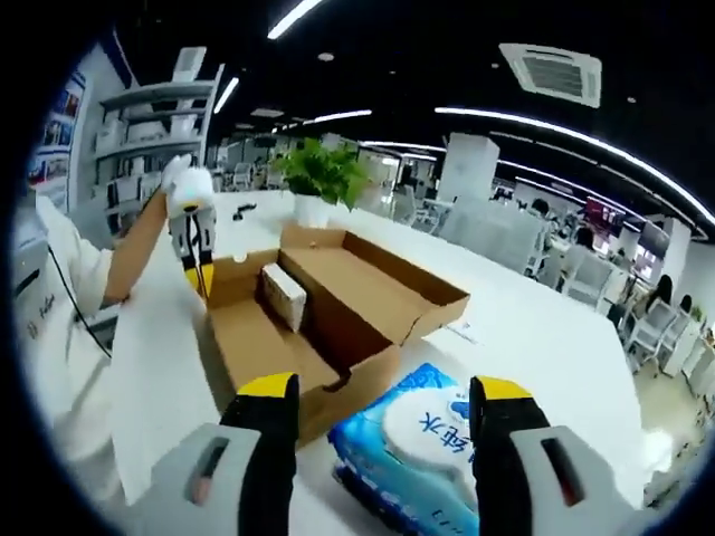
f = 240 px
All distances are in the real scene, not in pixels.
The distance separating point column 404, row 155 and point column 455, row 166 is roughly 1163 millimeters.
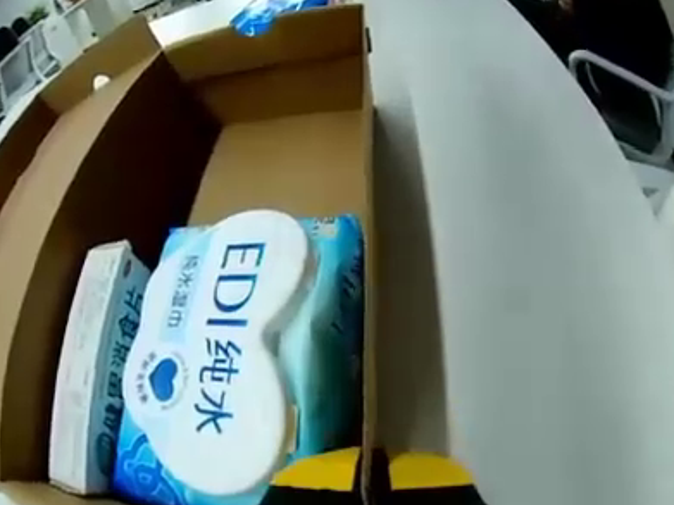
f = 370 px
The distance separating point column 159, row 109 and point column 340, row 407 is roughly 231 millimeters.
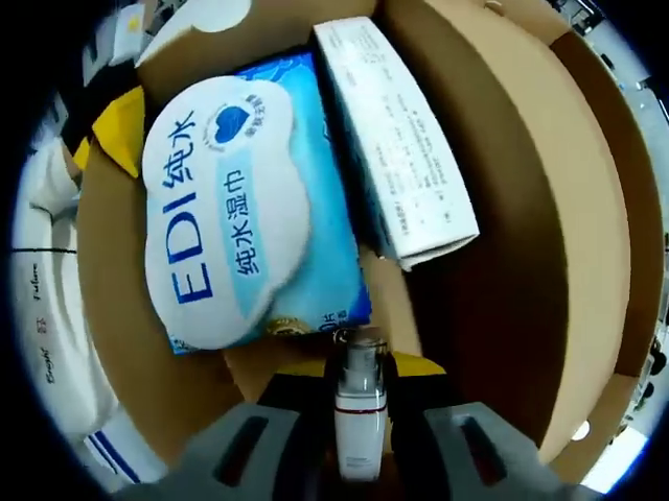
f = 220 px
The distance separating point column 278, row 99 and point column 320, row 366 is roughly 108 millimeters.
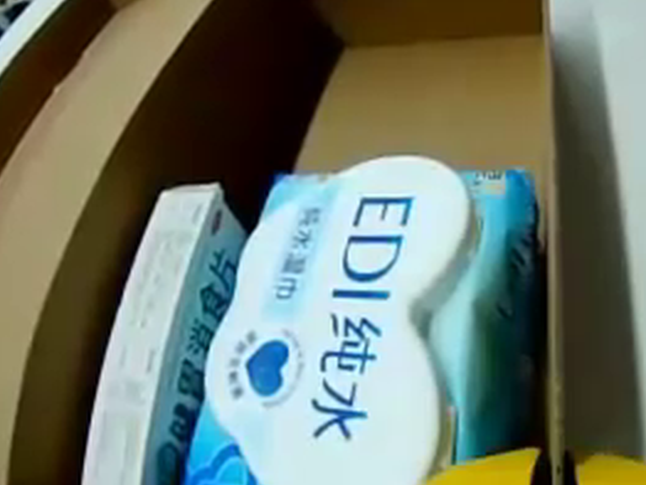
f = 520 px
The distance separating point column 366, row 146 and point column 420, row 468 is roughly 182 millimeters.
